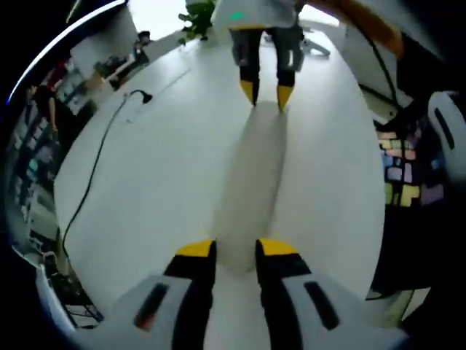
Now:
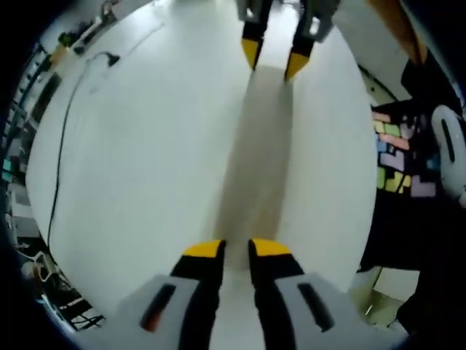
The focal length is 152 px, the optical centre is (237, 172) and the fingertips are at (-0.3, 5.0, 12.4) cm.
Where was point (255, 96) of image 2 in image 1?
[255, 127]
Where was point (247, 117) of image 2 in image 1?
[246, 143]
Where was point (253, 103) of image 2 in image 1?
[252, 132]
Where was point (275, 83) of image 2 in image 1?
[272, 114]
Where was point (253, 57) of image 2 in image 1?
[251, 95]
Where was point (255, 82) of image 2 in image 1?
[255, 115]
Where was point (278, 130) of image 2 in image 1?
[272, 150]
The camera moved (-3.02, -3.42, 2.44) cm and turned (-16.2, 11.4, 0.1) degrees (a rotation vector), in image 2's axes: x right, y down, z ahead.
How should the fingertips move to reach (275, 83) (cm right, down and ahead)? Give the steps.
Same point in image 1: (272, 114)
Lens distortion: too large to triangulate
Depth ≈ 15.8 cm
Right of the camera ≈ 4.6 cm
Down from the camera ≈ -10.8 cm
From the fingertips = (right, down, depth) - fingertips = (4.6, -10.8, 15.8) - (-0.3, 5.0, 12.4) = (4.9, -15.8, 3.4) cm
Would the fingertips close on that exact spot? no
